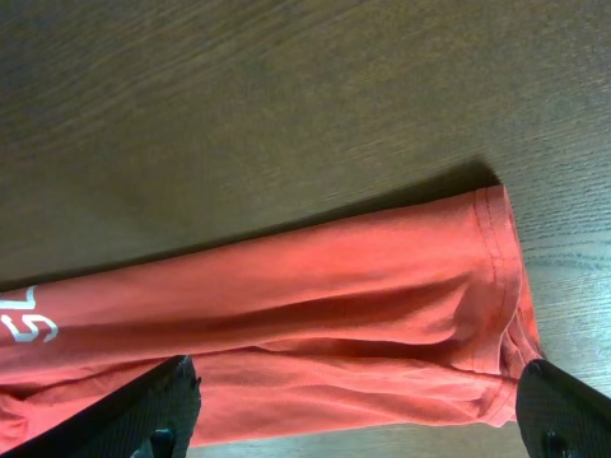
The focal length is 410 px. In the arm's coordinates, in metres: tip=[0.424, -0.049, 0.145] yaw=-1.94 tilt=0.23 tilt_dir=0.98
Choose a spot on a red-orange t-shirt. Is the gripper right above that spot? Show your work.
Red-orange t-shirt: pixel (349, 322)
Spot straight below the gripper: (419, 192)
Offset right in the picture ≈ -0.037 m
Offset up in the picture ≈ -0.083 m
Picture right, in the arm's axes = (cos(yaw), sin(yaw)) = (cos(-1.94), sin(-1.94)) = (-0.361, -0.933)
Picture up, in the arm's axes = (-sin(yaw), cos(yaw)) = (0.933, -0.361)
Move = offset right * picture right + offset up * picture up = -0.037 * (-0.361, -0.933) + (-0.083) * (0.933, -0.361) = (-0.064, 0.064) m
New position = tip + move = (0.424, -0.049) + (-0.064, 0.064) = (0.360, 0.015) m
Distance to move = sqrt((-0.064)^2 + 0.064^2) = 0.091 m
Lined up (within 0.02 m)? 0.091 >= 0.02, so no
